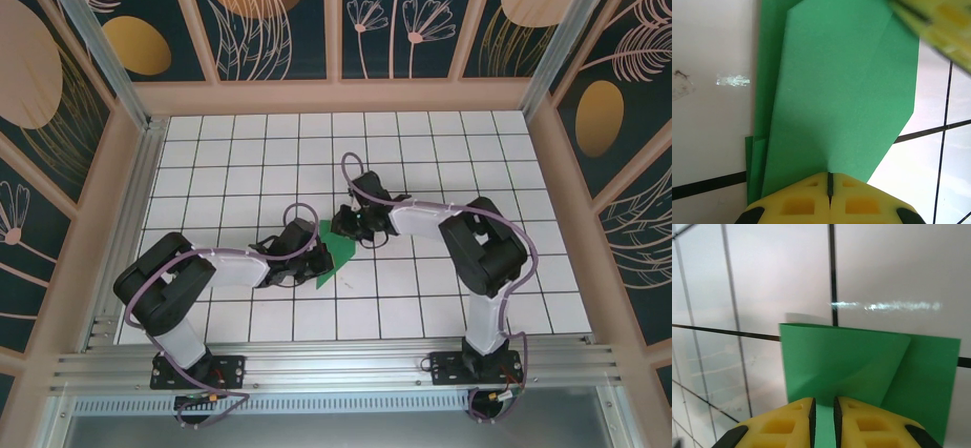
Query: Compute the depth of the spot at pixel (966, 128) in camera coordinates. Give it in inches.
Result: 7.1 inches
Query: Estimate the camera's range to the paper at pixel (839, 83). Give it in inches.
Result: 3.3 inches
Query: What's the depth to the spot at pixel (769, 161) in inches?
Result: 2.9 inches
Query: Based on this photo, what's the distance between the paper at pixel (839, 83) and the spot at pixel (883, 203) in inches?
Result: 1.8 inches
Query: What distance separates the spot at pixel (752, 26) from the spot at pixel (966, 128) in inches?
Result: 7.5 inches
